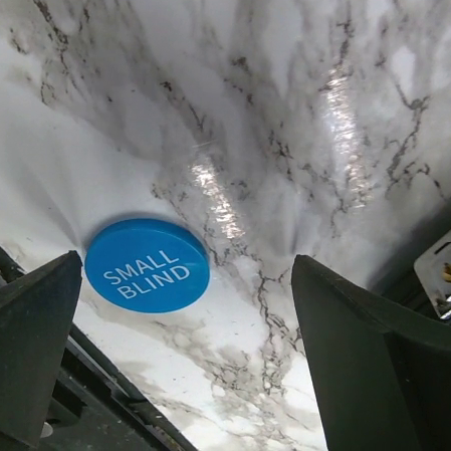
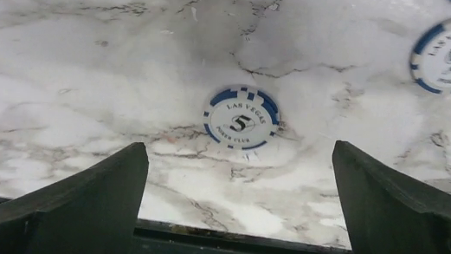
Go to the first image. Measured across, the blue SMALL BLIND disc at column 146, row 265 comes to 1.9 inches.
